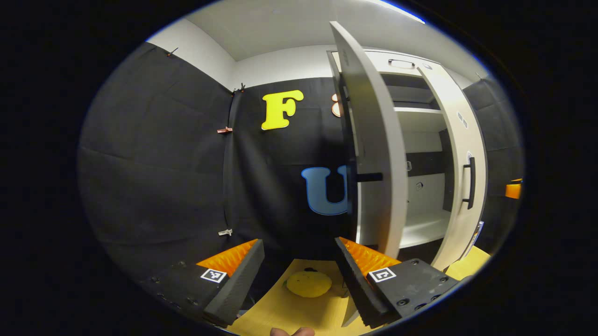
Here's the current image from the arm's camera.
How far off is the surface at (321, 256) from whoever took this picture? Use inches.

32.8 inches

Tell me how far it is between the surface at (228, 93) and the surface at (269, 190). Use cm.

87.0 centimeters

